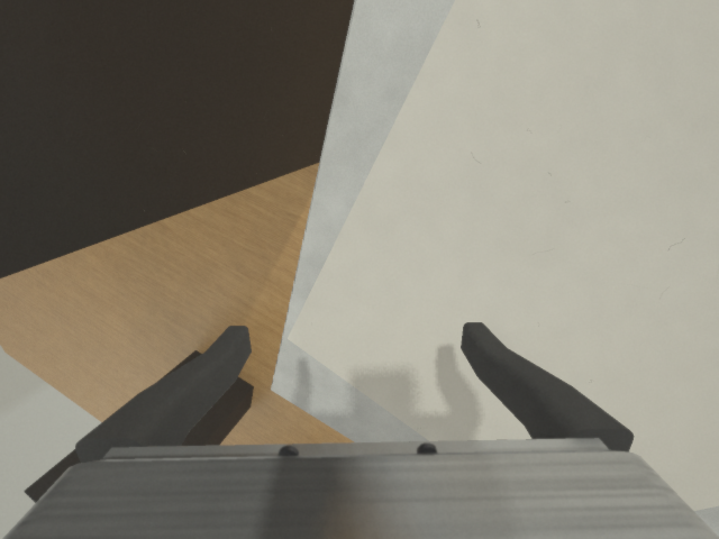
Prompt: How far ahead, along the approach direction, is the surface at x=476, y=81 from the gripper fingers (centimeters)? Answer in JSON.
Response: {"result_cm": 3.4}

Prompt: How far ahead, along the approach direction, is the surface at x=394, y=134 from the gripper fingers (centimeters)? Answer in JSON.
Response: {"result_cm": 5.3}

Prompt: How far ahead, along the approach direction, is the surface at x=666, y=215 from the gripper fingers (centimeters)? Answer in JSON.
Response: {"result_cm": 0.8}

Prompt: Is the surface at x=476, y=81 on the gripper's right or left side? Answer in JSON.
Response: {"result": "right"}

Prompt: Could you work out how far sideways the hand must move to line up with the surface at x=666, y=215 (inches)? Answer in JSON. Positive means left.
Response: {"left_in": -5.3}

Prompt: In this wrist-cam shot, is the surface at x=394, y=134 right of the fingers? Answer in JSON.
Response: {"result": true}

